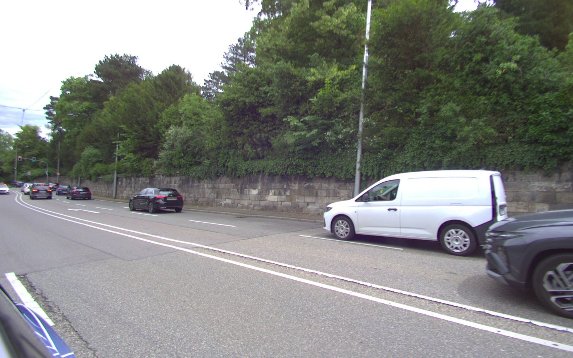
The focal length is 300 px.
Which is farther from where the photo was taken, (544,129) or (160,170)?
(160,170)

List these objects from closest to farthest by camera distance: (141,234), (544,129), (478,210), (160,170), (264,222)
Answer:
(478,210), (544,129), (141,234), (264,222), (160,170)

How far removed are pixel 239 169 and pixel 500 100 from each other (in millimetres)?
12515

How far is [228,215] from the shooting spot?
17.2m

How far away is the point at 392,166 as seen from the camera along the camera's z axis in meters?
11.6

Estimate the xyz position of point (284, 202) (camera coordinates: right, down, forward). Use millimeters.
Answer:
(-104, 1175, 15404)

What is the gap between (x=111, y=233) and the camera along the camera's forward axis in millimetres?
11220

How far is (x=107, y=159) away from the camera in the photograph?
1322 inches

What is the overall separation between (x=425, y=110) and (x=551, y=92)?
3265 millimetres

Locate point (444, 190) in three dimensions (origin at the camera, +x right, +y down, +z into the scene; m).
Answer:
(3.42, 0.25, 6.60)

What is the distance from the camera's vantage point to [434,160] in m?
10.6

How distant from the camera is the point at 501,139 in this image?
9.35 meters

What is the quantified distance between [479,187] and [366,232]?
2654 millimetres

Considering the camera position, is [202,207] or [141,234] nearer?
[141,234]

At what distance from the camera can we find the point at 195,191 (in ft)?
68.3

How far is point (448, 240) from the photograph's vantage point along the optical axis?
6.44 m

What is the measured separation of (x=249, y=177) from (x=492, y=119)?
11.5 meters

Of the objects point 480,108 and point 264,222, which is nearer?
point 480,108

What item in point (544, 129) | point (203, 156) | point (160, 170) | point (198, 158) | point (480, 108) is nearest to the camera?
point (544, 129)

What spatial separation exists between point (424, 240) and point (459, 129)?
500cm

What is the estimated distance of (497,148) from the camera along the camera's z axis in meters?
9.75

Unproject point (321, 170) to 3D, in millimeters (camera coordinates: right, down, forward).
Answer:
(1560, -374, 13708)

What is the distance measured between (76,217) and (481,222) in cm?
1990
